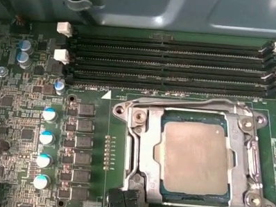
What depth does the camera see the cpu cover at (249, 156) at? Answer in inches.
7.1 inches
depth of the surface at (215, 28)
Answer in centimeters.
20.3 centimeters
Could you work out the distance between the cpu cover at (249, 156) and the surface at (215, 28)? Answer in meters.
0.091 meters
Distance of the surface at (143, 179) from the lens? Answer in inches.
6.6 inches
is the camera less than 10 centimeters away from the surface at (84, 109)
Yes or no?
No
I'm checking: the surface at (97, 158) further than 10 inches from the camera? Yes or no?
No
